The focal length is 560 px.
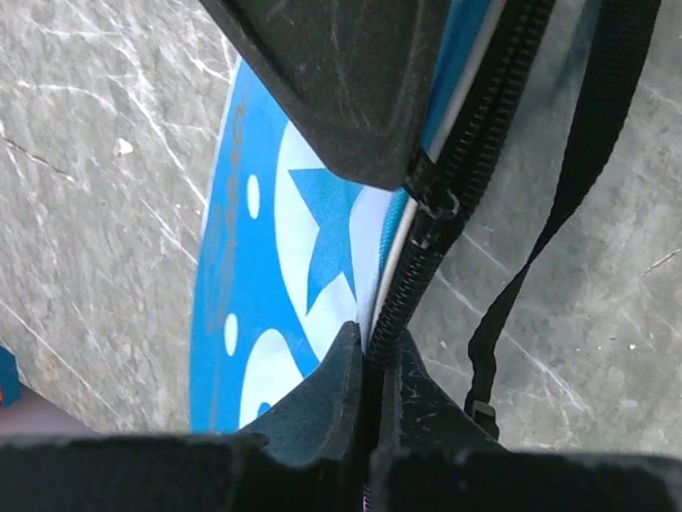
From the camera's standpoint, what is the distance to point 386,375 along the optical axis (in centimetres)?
10.6

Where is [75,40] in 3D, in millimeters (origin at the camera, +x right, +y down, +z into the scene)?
(-154, -126, 348)

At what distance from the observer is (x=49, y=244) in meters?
0.458

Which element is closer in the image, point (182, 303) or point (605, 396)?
point (605, 396)

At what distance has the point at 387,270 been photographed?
10.9 cm

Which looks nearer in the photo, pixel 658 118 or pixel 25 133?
pixel 658 118

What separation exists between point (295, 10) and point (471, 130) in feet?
0.112

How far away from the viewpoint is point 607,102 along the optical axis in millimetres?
210

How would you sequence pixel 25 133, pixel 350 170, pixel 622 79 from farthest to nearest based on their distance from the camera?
pixel 25 133 → pixel 622 79 → pixel 350 170

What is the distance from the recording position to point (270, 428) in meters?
0.081

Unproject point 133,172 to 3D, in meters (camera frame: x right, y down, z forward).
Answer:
(-0.130, -0.053, 0.373)

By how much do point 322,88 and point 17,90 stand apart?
38.3 cm

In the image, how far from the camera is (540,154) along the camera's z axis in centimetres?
23.6

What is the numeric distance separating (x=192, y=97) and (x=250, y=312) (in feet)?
0.511

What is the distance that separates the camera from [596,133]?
218mm

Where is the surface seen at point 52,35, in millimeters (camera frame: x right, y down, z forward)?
(-170, -131, 355)

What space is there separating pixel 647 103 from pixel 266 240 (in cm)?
15.6

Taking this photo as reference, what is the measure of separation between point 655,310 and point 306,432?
0.218 meters

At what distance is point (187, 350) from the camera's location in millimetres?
430

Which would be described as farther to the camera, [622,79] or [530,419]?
[530,419]

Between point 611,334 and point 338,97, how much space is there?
223 mm

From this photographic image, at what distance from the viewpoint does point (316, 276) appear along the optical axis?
0.177 metres

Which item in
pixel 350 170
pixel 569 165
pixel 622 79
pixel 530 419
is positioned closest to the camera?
pixel 350 170
